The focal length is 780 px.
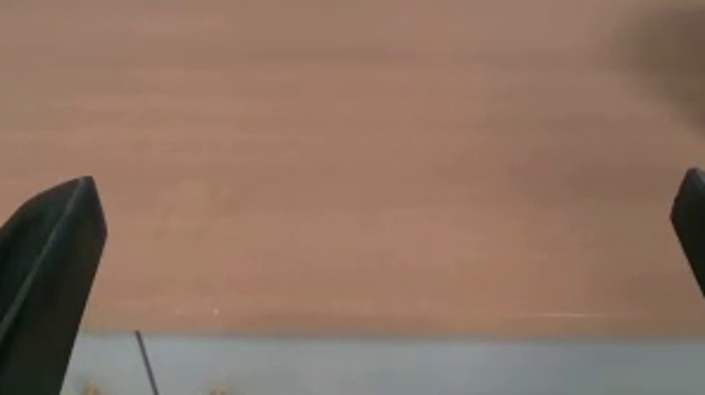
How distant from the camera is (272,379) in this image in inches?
17.06

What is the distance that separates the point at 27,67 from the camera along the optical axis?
1.915ft

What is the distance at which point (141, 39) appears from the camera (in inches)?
24.38

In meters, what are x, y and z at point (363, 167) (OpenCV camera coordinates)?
(0.006, -0.018, 0.491)

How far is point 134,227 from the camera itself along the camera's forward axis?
447 mm

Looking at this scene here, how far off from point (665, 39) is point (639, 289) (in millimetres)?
293

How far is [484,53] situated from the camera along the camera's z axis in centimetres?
60.2

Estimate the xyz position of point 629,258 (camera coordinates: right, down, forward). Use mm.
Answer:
(154, 34, 431)

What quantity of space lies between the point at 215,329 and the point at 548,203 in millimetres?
212

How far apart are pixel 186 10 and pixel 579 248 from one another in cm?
39.4

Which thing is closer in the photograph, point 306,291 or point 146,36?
point 306,291

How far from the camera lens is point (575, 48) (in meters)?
0.61

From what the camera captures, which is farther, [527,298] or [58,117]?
[58,117]

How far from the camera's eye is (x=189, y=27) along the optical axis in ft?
2.08

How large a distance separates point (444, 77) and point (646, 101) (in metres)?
0.14

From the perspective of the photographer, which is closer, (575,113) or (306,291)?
(306,291)

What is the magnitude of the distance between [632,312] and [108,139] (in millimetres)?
345

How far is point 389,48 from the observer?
60.7cm

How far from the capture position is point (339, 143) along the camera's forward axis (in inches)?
20.12

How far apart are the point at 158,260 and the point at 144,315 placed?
3.9 centimetres

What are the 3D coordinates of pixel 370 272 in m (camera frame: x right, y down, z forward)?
(0.009, 0.042, 0.422)
